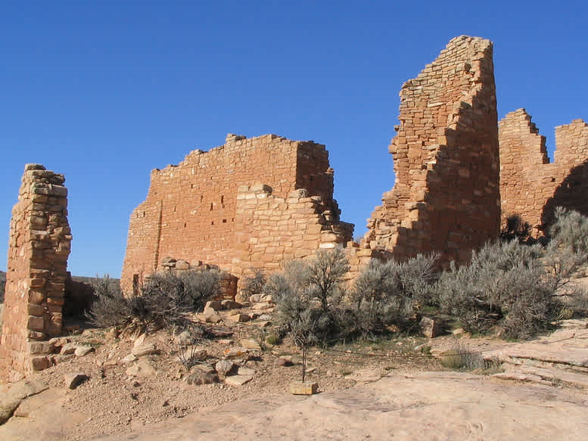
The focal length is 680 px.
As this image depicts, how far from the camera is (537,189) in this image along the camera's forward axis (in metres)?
17.6

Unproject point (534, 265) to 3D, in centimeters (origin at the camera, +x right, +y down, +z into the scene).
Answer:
(353, 65, 998)

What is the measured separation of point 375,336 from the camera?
815 centimetres

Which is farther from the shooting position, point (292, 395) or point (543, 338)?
point (543, 338)

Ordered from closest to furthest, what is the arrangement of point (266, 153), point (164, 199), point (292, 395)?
point (292, 395) < point (266, 153) < point (164, 199)

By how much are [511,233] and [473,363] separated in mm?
10711

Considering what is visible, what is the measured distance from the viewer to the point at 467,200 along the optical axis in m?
12.0

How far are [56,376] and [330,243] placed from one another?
477 cm

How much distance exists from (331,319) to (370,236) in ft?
8.98

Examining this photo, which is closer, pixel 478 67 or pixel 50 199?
pixel 50 199

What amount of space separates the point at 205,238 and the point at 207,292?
8.27 meters

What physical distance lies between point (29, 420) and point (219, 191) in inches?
481

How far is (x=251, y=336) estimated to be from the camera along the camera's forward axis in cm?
833

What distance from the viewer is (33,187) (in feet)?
30.2

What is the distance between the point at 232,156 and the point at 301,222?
7.28m

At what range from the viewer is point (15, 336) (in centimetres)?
929

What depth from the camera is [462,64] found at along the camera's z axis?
41.8 ft

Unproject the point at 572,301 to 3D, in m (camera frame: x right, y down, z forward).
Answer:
(3.58, 1.04, 8.75)

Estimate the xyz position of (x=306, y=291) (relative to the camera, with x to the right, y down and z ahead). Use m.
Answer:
(0.16, 0.91, 8.78)

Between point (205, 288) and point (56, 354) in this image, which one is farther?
point (205, 288)

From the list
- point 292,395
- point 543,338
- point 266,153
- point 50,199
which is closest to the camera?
point 292,395

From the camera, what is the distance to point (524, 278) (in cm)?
839

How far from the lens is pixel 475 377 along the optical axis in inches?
250
